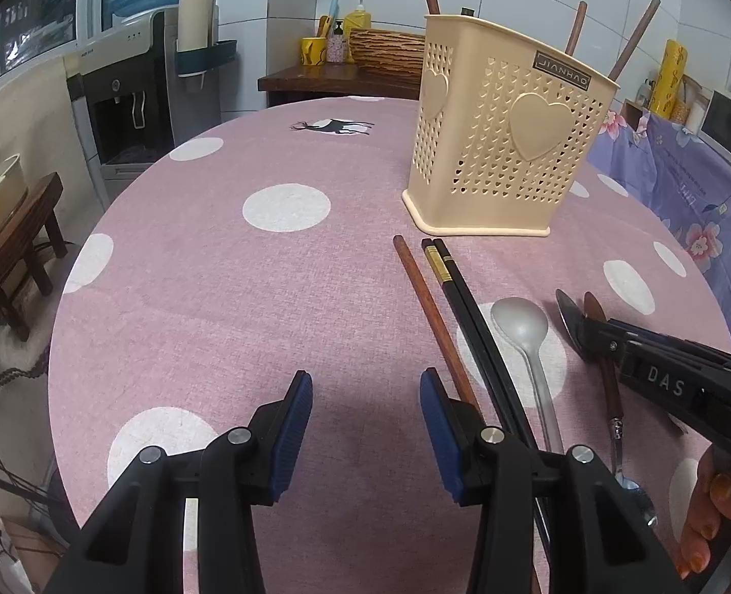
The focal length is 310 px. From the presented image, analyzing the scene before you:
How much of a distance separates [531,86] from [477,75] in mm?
38

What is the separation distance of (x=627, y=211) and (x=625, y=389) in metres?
0.35

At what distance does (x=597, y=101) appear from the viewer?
141 millimetres

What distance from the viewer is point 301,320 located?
16.4 cm

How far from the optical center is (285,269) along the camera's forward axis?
187 millimetres

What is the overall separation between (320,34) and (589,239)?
111.9 cm

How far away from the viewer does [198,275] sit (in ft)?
0.58

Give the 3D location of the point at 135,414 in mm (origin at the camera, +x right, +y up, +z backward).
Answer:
(-113, -58, -115)

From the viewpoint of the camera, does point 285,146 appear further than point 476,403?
Yes

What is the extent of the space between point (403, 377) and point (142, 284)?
173mm

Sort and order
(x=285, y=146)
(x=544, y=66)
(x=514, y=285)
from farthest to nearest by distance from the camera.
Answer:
1. (x=285, y=146)
2. (x=514, y=285)
3. (x=544, y=66)

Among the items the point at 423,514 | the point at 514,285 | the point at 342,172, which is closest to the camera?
the point at 423,514

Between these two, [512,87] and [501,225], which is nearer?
[512,87]

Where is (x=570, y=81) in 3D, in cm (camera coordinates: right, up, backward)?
(13.1, 13.8, -13.1)

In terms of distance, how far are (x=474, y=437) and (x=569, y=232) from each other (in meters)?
0.27

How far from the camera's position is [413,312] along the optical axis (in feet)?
0.57

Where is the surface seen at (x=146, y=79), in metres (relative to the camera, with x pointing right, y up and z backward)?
(-0.508, 0.505, -0.454)

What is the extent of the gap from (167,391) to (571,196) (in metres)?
0.44

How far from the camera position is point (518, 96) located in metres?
0.14

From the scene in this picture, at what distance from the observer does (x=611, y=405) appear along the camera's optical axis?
0.13 m

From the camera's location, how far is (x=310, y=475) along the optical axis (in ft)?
0.37

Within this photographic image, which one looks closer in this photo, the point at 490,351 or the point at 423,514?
the point at 423,514

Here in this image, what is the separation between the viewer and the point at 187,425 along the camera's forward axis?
0.12 metres
